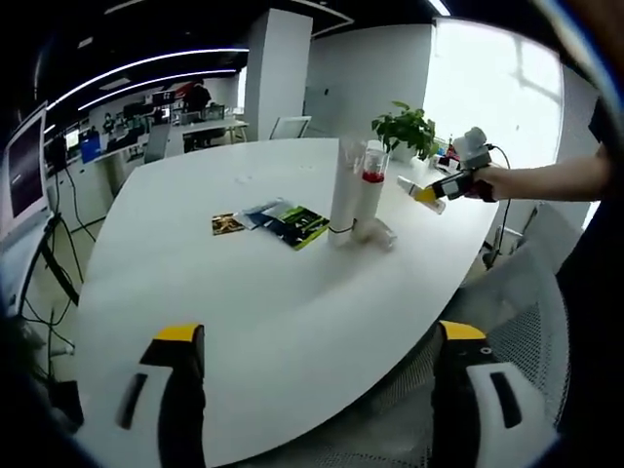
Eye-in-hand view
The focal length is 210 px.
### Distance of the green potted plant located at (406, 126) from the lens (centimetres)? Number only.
87.0

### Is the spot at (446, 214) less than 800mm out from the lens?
yes

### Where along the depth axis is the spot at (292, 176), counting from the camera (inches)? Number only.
24.5

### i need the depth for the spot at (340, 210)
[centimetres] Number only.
32.4

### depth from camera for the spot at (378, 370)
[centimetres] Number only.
18.7

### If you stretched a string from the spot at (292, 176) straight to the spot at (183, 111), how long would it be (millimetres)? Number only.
4123

